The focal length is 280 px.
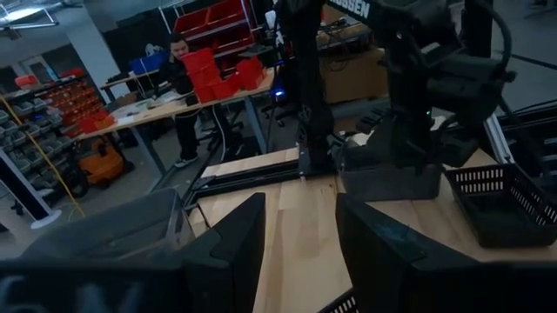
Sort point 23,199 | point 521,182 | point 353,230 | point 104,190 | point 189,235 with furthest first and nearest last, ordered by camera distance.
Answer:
point 104,190 → point 23,199 → point 521,182 → point 189,235 → point 353,230

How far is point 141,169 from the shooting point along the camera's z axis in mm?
3694

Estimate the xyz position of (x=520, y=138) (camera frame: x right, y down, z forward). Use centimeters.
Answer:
(55.2, -4.8, 64.0)

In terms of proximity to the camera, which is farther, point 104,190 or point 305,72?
point 104,190

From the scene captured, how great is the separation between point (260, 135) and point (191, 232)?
248.0cm

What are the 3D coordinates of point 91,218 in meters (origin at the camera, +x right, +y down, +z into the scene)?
(-0.264, 0.083, 0.391)

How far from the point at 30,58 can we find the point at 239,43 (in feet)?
10.98

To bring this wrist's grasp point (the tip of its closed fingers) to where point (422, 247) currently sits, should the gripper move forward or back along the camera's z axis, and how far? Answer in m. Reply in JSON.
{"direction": "back", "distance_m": 0.044}

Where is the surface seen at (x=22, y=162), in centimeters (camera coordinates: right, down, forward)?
(-286.5, 3.1, 309.2)

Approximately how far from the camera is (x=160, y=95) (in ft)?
10.36

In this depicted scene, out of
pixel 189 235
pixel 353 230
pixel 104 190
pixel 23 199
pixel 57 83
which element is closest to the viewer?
pixel 353 230

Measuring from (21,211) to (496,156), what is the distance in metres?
4.42

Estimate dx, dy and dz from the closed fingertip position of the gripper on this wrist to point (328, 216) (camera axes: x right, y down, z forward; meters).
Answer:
(0.091, 0.100, 0.481)

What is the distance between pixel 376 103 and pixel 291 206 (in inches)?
78.11

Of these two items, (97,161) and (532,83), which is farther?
(97,161)

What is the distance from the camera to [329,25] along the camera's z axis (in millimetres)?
2169

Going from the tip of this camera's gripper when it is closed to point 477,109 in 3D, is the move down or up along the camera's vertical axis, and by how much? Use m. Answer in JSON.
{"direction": "up", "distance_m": 0.077}

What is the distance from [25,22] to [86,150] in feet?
8.68

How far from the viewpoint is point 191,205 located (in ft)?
2.50

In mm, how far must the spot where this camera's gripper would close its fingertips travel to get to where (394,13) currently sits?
337

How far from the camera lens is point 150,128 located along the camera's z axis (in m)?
3.51

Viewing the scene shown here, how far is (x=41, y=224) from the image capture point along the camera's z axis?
2798mm

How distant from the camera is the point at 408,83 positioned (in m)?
0.37

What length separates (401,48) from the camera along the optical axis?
353 millimetres

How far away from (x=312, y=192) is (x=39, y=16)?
5880 mm

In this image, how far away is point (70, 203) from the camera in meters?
3.19

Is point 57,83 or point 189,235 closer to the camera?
point 189,235
